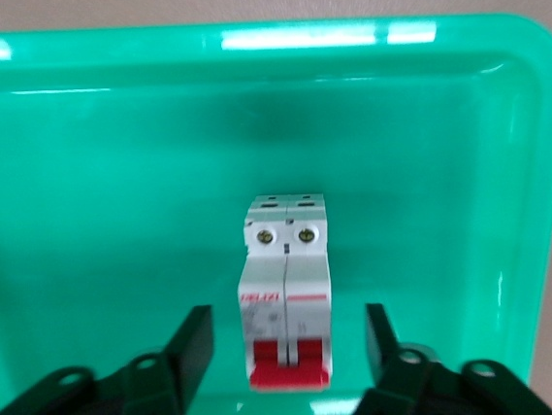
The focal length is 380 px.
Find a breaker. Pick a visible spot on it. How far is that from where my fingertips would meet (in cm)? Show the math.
Where the fingertips would meet: at (287, 320), depth ≈ 16.4 cm
Breaker: at (283, 293), depth ≈ 14.6 cm
Ahead = object depth − fingertip depth = 14.6 − 16.4 = -1.8 cm
Right of the fingertips ≈ 0.0 cm
Down from the fingertips ≈ -1.7 cm
Distance = √(ahead² + right² + down²) = √((-1.8)² + 0.0² + (-1.7)²) = 2.5 cm
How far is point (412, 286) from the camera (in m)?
0.221
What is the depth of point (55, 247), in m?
0.210
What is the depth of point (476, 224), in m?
0.209
